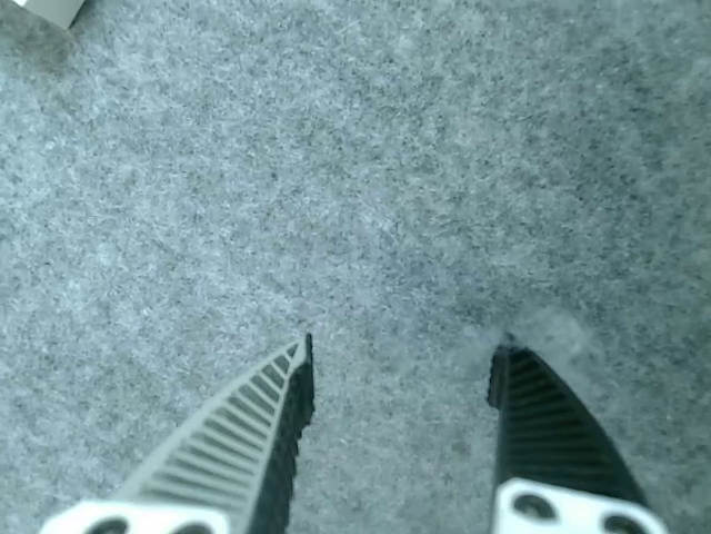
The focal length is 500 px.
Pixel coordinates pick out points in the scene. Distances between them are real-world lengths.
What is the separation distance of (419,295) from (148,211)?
0.318 ft

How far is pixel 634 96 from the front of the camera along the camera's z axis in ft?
0.51

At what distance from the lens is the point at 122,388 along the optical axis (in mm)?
182

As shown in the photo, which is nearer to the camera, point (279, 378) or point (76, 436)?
point (279, 378)

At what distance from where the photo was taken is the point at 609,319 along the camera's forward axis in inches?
6.59

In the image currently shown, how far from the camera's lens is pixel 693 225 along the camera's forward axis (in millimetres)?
161

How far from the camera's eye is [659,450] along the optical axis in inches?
6.79

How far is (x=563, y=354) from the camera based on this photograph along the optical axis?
0.17 meters

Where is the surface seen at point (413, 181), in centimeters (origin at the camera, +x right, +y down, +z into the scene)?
(2.0, -2.8, 16.5)

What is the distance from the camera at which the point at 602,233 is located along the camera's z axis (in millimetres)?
164

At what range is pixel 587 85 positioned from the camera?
0.16m

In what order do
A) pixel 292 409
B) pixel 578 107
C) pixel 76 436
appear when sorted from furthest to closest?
1. pixel 76 436
2. pixel 578 107
3. pixel 292 409

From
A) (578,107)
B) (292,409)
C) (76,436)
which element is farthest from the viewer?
(76,436)

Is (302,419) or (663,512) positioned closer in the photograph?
(302,419)

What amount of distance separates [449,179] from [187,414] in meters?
0.12

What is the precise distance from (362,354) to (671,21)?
0.14 meters

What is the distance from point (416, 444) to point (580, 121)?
4.75 inches

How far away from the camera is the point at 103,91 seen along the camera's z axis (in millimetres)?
167

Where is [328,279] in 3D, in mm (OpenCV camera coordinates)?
(-9, 4, 171)

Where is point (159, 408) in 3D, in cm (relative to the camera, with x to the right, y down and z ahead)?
(-7.0, 5.1, 18.2)

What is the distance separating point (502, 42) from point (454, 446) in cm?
13.5

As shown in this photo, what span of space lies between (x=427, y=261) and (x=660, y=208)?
0.08 meters

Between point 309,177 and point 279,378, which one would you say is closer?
point 279,378
